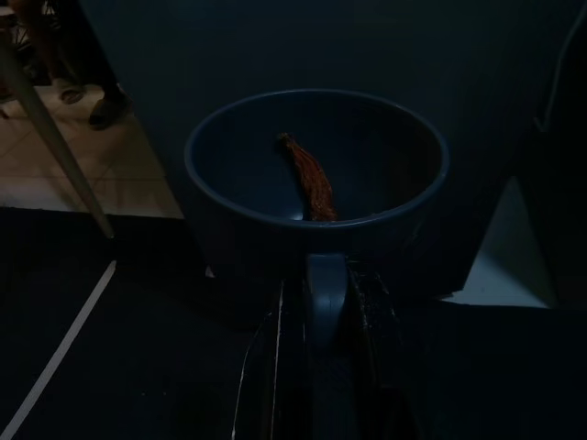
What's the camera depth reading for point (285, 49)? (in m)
0.448

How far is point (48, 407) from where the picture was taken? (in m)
0.828

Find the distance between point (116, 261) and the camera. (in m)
1.040

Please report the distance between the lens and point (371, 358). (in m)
0.069

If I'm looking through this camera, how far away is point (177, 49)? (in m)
0.434

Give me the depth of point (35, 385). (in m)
0.861

